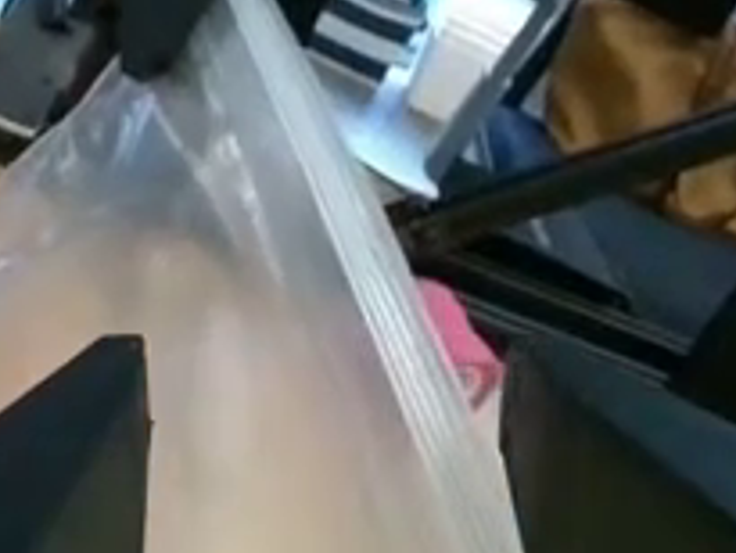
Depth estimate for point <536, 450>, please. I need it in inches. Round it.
4 inches
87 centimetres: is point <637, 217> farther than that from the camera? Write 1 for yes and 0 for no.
1
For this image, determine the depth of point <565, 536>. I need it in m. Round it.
0.09 metres
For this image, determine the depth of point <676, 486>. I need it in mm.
77 millimetres
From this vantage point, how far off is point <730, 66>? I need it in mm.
1688 millimetres
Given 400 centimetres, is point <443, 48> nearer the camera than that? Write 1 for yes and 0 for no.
1
